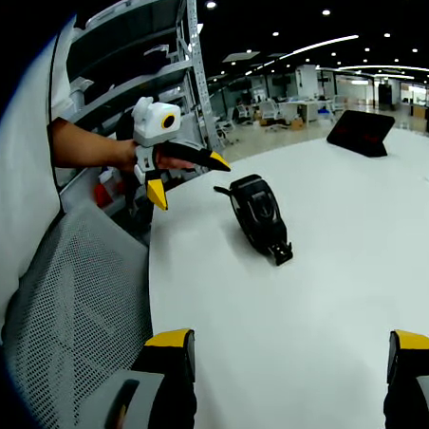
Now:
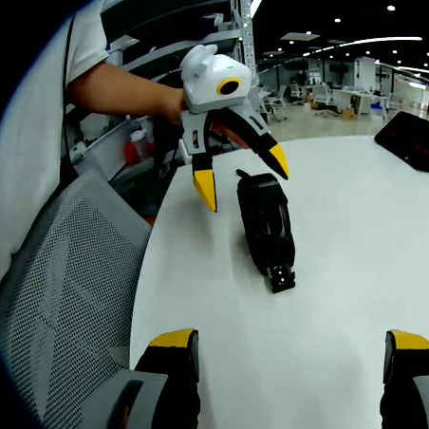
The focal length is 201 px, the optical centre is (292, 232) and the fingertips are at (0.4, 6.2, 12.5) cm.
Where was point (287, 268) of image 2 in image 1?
[284, 244]
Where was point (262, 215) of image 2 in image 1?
[258, 203]
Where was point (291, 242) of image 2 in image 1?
[282, 223]
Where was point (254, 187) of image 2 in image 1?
[244, 186]
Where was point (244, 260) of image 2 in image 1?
[243, 249]
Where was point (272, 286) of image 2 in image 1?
[276, 258]
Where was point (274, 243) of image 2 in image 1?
[270, 223]
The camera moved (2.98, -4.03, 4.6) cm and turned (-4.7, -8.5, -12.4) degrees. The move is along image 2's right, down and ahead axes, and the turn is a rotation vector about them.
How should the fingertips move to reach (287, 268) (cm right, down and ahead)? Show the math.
Match in image 1: (284, 244)
Lens distortion: small
With the camera's turn undone = (284, 244) rotated by (4.7, 8.5, 12.4) degrees = (313, 229)
Shift in y = 229 - 268 = -39 px
Pixels from centre = 229 - 232 = -3 px
Depth = (focal length * move down - pixels from centre * move ahead) / shift = (201 * (-4.03) - (-3) * 4.6) / (-39) = (-810.03 - (-13.8)) / (-39) = -796.23 / (-39) = 20.4 cm
Right of the camera = (x - centre x) * depth / focal length = (287 - 292) * 20.4 / 201 = -0.5 cm
Down from the camera = (y - centre y) * depth / focal length = (268 - 232) * 20.4 / 201 = 3.7 cm
From the fingertips = (right, down, depth) - fingertips = (-0.5, 3.7, 20.4) - (0.4, 6.2, 12.5) = (-0.9, -2.5, 7.9) cm
Between the fingers? no
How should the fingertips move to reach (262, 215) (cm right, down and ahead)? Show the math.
Match in image 1: (258, 203)
Lens distortion: small
With the camera's turn undone = (258, 203) rotated by (4.7, 8.5, 12.4) degrees = (296, 183)
Shift in x = 296 - 262 = 34 px
Pixels from centre = 296 - 292 = 4 px
Depth = (focal length * move right - pixels from centre * move ahead) / shift = (201 * 2.98 - 4 * 4.6) / 34 = (598.98 - 18.4) / 34 = 580.58 / 34 = 17.1 cm
Right of the camera = (x - centre x) * depth / focal length = (262 - 292) * 17.1 / 201 = -2.6 cm
Down from the camera = (y - centre y) * depth / focal length = (215 - 232) * 17.1 / 201 = -1.4 cm
From the fingertips = (right, down, depth) - fingertips = (-2.6, -1.4, 17.1) - (0.4, 6.2, 12.5) = (-3.0, -7.6, 4.6) cm
Between the fingers? no
